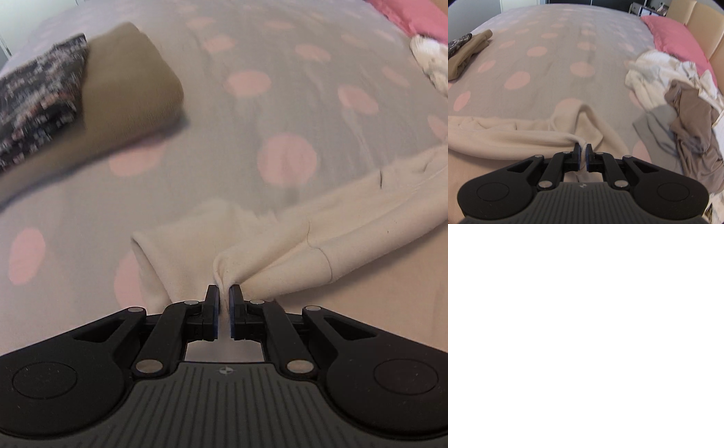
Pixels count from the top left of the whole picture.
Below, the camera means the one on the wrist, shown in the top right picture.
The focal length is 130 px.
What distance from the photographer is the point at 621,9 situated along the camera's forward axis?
1588mm

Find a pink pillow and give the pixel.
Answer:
(675,38)

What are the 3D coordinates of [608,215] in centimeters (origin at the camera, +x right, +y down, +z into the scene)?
(0.9, 3.7, 3.7)

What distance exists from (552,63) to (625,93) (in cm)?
22.4

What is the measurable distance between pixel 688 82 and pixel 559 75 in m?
0.377

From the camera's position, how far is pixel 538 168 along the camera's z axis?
0.075 metres

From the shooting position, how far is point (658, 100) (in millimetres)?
284

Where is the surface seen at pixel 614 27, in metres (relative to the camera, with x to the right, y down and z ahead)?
(0.182, -0.529, 0.620)

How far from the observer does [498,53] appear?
1.222 feet

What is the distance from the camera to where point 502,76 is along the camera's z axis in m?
0.304

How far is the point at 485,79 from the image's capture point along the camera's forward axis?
0.292m

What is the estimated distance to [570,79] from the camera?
0.323 m

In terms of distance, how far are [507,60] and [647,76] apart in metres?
0.436

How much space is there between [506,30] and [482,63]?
1.119 feet

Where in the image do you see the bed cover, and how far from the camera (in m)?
(555,69), 0.340 m

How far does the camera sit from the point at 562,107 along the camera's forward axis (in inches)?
10.69

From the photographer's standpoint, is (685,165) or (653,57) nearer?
(685,165)

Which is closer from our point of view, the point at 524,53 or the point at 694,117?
the point at 694,117

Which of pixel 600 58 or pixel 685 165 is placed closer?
pixel 685 165
